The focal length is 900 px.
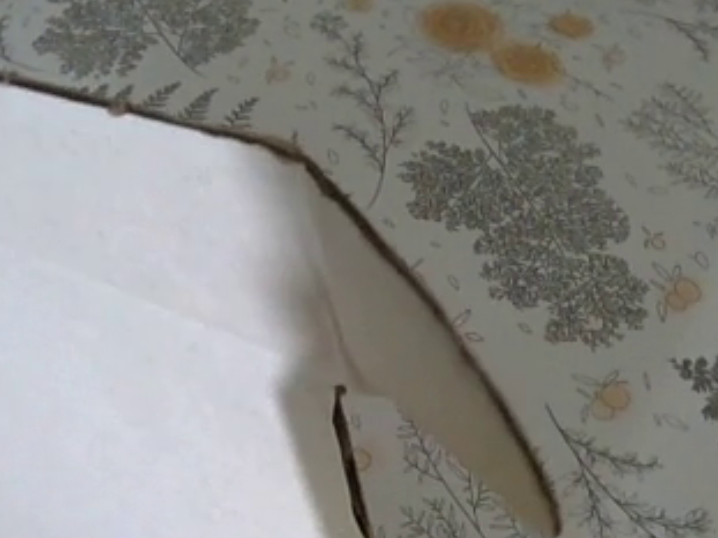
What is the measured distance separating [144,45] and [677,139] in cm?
25.2

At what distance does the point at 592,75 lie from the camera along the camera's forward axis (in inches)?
16.85

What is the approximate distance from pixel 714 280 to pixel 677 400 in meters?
0.060

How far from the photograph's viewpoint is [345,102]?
1.352 ft

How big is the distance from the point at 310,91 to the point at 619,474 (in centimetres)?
22.0

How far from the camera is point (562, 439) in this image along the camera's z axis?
1.009ft

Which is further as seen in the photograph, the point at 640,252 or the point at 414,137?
the point at 414,137

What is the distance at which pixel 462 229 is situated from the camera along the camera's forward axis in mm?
366

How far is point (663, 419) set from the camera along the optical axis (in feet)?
1.028

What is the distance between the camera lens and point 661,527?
288 mm

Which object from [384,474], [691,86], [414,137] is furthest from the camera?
[691,86]

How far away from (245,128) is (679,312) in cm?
19.8

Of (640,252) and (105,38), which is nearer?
(640,252)

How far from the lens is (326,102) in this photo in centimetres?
41.2

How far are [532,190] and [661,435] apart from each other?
12.0 cm

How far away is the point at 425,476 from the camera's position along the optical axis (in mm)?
298

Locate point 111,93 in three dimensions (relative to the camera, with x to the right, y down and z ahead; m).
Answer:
(-0.112, -0.080, 0.414)

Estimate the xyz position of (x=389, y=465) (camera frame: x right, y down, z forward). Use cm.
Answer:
(1.0, 6.6, 30.0)

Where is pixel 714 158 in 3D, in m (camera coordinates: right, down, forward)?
(0.156, -0.048, 0.394)

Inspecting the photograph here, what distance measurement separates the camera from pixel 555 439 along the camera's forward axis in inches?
12.10

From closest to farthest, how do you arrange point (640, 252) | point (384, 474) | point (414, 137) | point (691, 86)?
1. point (384, 474)
2. point (640, 252)
3. point (414, 137)
4. point (691, 86)

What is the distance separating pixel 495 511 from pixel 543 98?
0.674ft

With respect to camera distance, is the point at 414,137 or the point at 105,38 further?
the point at 105,38
